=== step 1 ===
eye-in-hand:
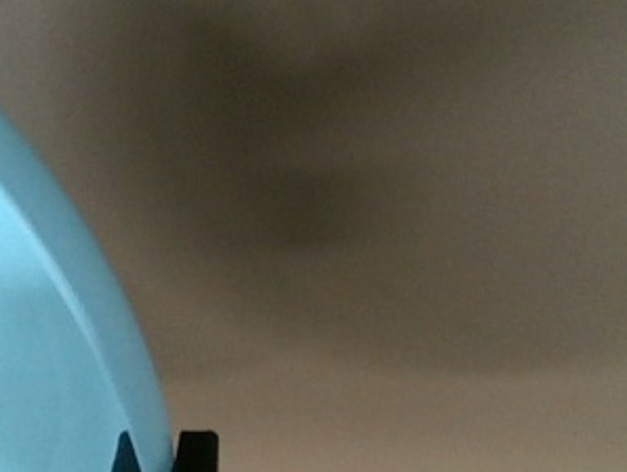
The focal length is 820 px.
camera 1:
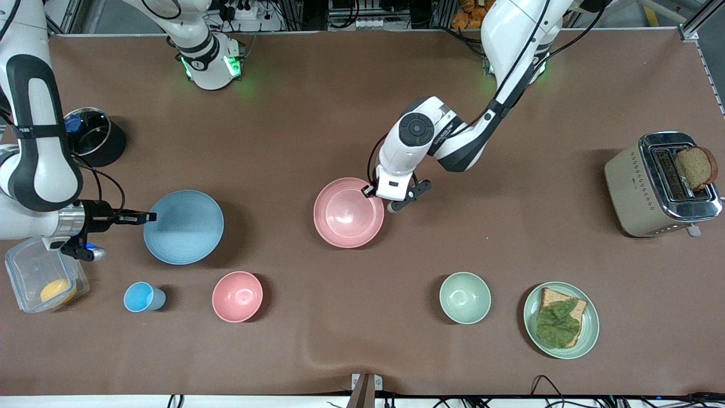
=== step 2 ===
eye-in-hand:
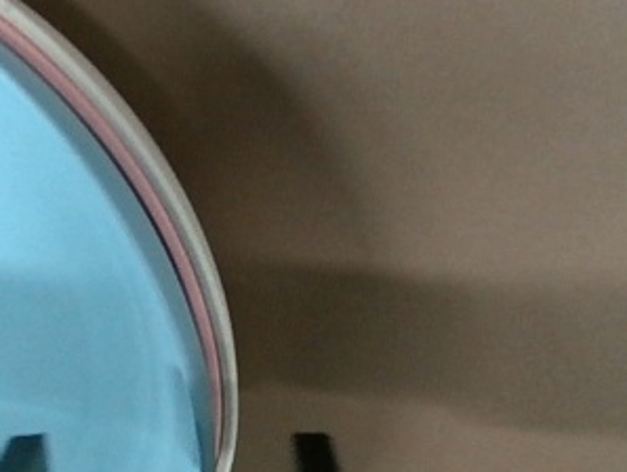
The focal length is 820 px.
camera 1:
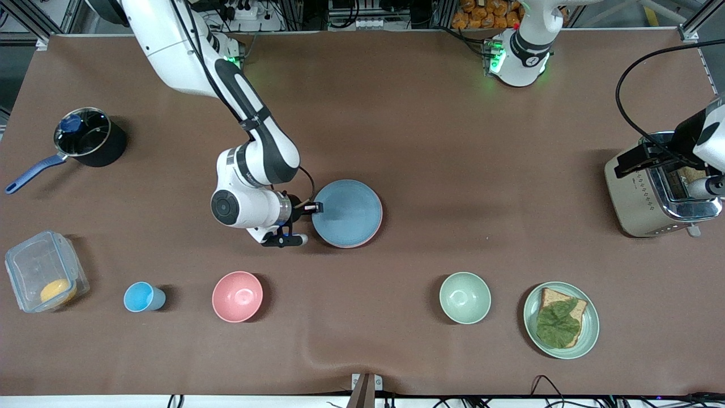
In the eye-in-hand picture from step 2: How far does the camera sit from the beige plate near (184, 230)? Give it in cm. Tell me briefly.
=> Roughly 15 centimetres from the viewpoint.
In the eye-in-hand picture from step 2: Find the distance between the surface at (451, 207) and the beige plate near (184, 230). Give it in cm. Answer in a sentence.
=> The distance is about 6 centimetres.
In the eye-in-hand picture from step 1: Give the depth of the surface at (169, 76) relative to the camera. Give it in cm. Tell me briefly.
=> 28 centimetres or so.
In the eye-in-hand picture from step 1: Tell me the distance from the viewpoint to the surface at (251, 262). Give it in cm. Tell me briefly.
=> 31 centimetres.
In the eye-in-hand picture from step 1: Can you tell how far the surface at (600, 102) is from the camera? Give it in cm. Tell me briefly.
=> 25 centimetres.
